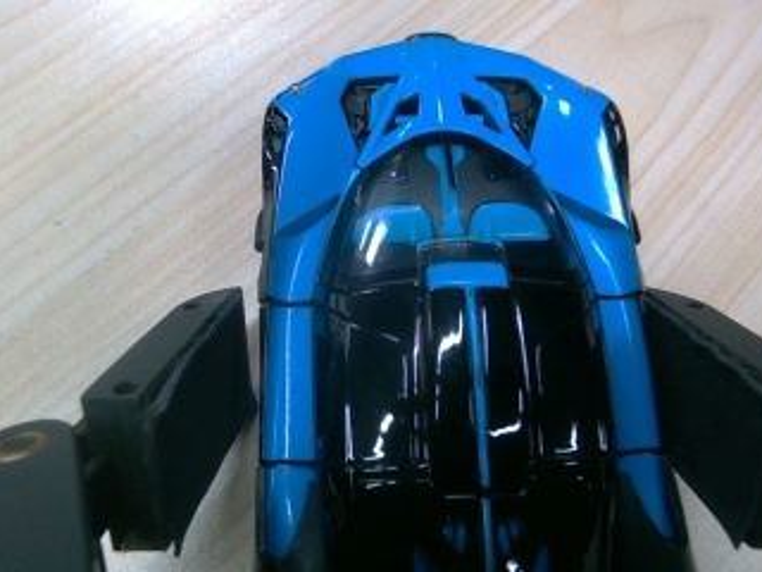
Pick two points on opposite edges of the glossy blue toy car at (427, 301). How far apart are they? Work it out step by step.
Actual span ≈ 5.7 cm
Endpoints: (263, 303), (639, 300)
Span in pixels = sqrt((639 - 263)^2 + (303 - 300)^2) = 376 px
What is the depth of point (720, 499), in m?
0.067
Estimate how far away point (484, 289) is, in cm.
7.3
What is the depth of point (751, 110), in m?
0.126
